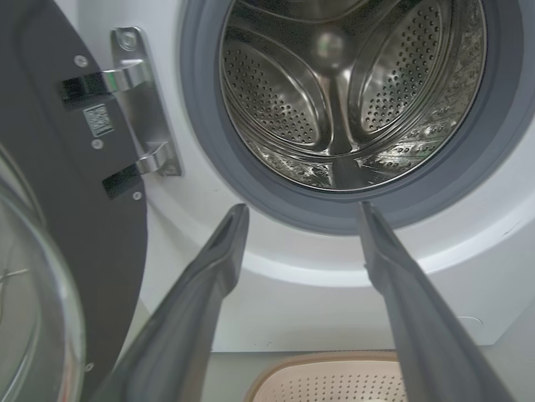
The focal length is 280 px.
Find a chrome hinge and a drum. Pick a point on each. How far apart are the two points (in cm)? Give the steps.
Chrome hinge: pixel (139, 106), depth ≈ 25.3 cm
Drum: pixel (344, 94), depth ≈ 63.2 cm
Difference in the image plane ≈ 28.1 cm
Depth difference = 63.2 - 25.3 = 37.9 cm
Straight-line distance = √(difference in the image plane² + depth difference²) = √(28.1² + 37.9²) = 47.2 cm
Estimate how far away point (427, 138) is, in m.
0.594
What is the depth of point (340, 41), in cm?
56.6
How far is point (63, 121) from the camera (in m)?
0.179
